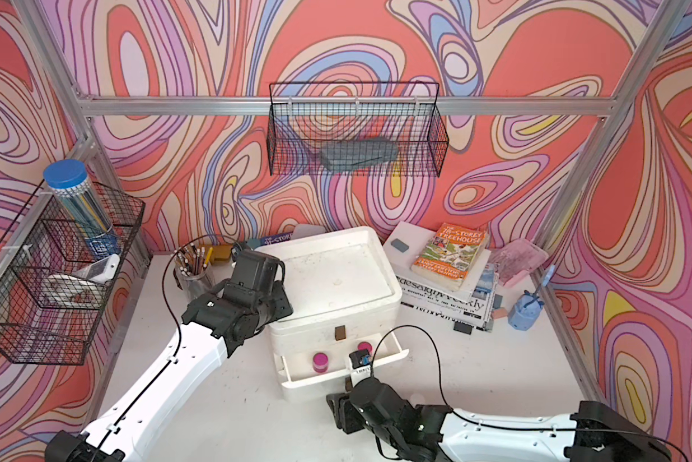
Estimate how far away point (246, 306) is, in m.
0.59
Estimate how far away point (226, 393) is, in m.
0.95
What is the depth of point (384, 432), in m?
0.67
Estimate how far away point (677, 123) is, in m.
0.77
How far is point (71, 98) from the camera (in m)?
0.87
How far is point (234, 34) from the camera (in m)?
0.82
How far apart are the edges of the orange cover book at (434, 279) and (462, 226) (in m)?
0.20
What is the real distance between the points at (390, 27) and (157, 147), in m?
0.59
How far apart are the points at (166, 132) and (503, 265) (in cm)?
96.7
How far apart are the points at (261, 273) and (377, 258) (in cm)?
34.3
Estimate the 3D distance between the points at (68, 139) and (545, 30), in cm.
102.3
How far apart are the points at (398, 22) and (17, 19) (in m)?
0.72
